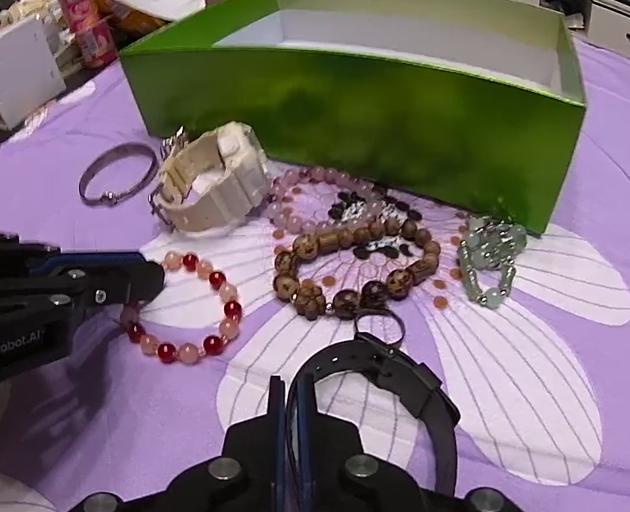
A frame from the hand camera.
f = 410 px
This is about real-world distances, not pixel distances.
Q: Determine the distance from pixel (409, 398) to pixel (411, 352).
A: 22mm.
Q: Distance between pixel (306, 265) and pixel (101, 302) please
A: 91mm.
Q: Pixel (411, 352) is how far from the camera?
A: 150mm.
Q: I want to know how far pixel (152, 143) is from the camera.
A: 275mm.
Q: Which is nearest the camera out of pixel (306, 265) and pixel (409, 398)?
A: Pixel (409, 398).
Q: What's the depth of pixel (544, 246) in this frame?
A: 179mm.
